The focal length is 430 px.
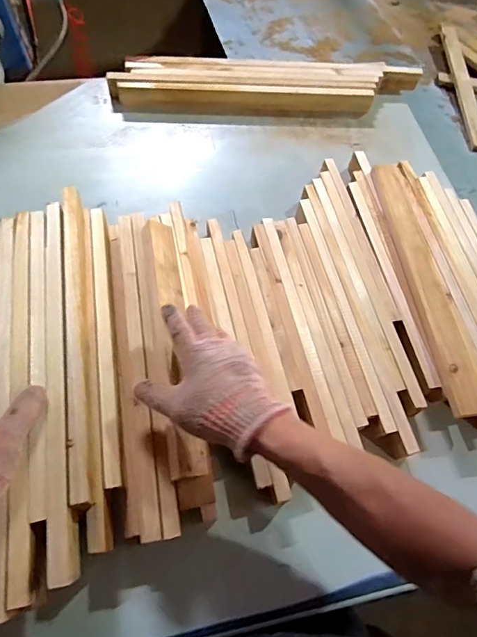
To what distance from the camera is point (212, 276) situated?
59.5 centimetres

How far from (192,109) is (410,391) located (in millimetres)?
625

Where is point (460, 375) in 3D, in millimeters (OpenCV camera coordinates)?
(280, 71, 539)

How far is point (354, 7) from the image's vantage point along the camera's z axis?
1.411m

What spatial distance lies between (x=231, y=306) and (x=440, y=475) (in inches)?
13.30

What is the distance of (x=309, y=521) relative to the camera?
50.3cm

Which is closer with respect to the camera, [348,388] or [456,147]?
[348,388]

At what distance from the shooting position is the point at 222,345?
44.7 centimetres

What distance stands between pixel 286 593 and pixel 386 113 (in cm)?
79.8

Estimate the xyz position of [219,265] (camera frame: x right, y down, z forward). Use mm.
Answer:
(-27, -76, 604)

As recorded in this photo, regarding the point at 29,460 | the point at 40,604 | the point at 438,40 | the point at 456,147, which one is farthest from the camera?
the point at 438,40

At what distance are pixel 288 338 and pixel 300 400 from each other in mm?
83

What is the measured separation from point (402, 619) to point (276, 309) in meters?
0.524

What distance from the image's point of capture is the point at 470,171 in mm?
1102

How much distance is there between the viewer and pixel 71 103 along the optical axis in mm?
771

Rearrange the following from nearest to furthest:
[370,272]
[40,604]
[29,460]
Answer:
1. [29,460]
2. [40,604]
3. [370,272]

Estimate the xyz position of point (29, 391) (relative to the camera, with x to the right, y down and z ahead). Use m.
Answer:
(-0.204, 0.071, 0.415)

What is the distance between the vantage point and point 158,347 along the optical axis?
1.643ft

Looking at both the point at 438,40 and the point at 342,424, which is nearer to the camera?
the point at 342,424

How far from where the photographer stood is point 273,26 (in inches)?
53.10

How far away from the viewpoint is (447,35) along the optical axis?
1282mm

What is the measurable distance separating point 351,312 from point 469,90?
101.7 cm

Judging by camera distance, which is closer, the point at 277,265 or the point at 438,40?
the point at 277,265
